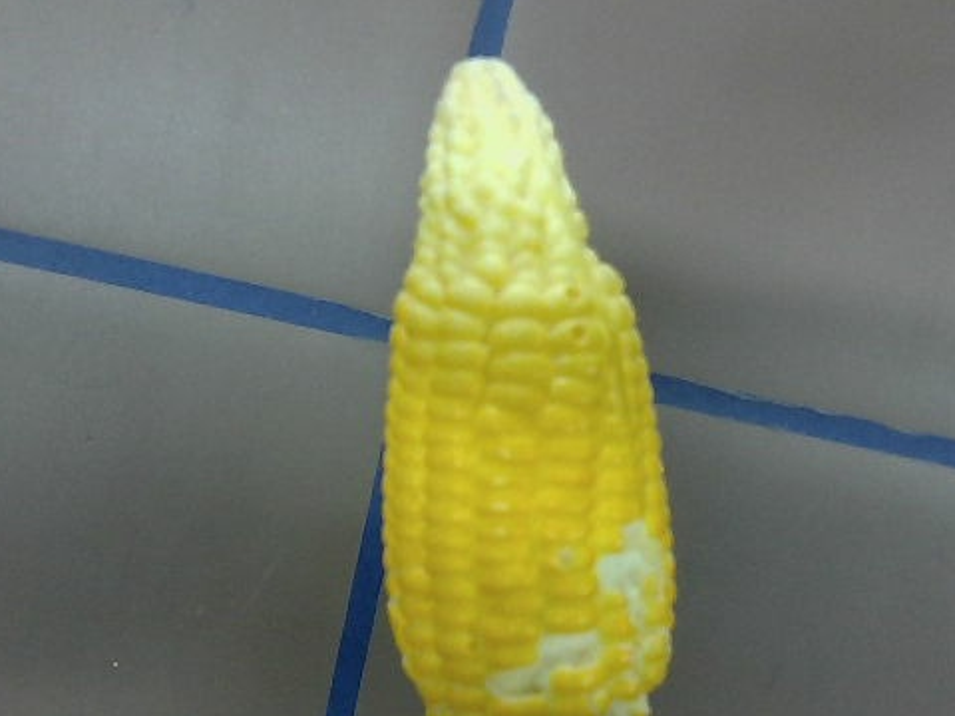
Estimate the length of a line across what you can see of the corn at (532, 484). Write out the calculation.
Real span ≈ 4.1 cm
Opposite edges: (384, 493), (664, 477)
Apparent span = sqrt((664 - 384)^2 + (493 - 477)^2) = 280 px
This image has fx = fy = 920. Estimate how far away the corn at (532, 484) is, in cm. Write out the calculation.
Depth = focal length * real span / apparent span = 920 * 4.1 / 280 = 13.5 cm
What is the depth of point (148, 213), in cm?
29.2
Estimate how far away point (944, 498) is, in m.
0.330
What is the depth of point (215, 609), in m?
0.320
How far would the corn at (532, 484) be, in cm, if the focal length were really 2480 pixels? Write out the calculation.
Depth = focal length * real span / apparent span = 2480 * 4.1 / 280 = 36.3 cm
